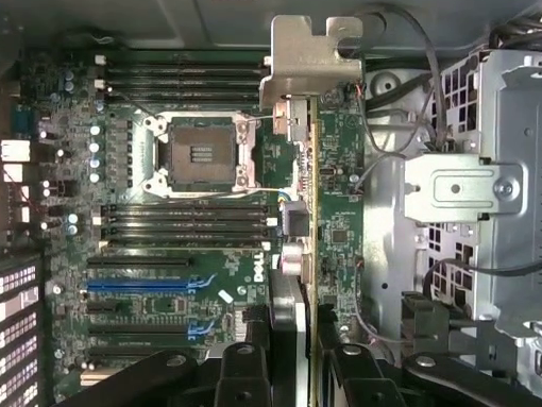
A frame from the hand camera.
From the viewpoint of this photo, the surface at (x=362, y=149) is 373 mm away.
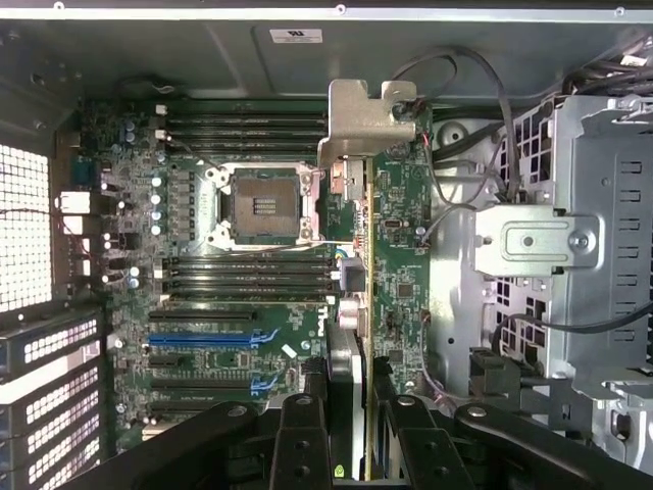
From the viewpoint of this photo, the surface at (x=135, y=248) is 350 mm away.
